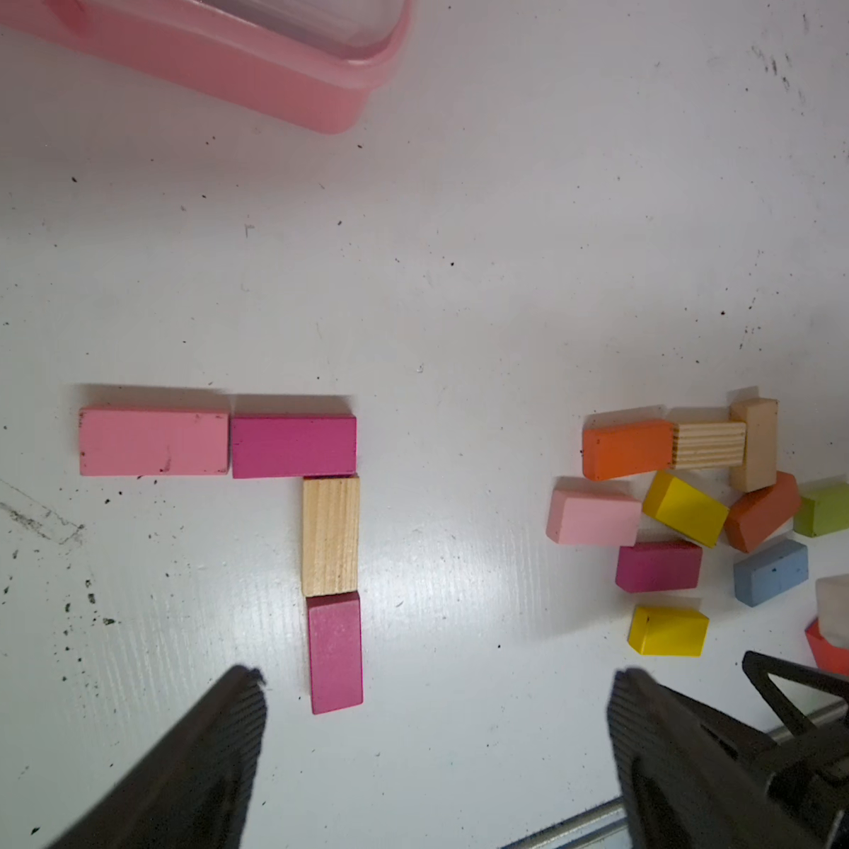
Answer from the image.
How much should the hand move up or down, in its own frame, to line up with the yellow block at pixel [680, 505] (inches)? Down by 4.0 in.
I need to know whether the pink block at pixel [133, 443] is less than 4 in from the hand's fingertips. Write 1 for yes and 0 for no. 0
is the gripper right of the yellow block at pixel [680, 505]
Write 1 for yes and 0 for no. 0
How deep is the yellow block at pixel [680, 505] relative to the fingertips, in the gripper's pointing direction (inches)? 7.8 in.
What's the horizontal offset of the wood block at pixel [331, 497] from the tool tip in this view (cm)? Left by 5.6 cm.
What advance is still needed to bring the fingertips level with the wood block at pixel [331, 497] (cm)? 14.1 cm.
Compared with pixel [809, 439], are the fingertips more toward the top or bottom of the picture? Bottom.
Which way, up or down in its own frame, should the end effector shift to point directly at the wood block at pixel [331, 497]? Down.
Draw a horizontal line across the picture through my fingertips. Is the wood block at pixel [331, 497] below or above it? Above.
